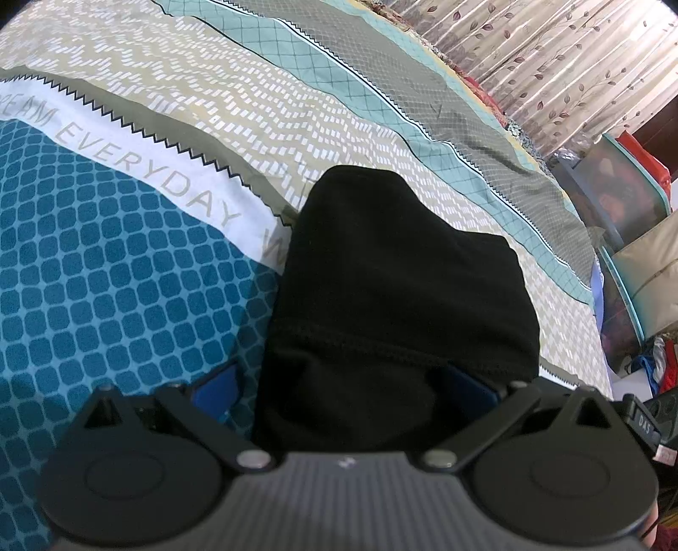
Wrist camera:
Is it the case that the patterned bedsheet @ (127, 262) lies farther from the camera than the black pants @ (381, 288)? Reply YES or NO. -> NO
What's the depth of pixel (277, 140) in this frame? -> around 23.4 centimetres
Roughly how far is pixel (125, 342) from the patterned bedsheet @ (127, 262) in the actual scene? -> around 3.6 centimetres
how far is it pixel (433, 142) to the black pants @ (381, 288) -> around 40.8 centimetres
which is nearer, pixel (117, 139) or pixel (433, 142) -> pixel (117, 139)
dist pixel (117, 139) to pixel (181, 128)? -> around 4.6 centimetres
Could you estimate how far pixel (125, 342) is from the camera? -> around 10.1 centimetres
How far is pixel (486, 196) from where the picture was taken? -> around 50.9 centimetres
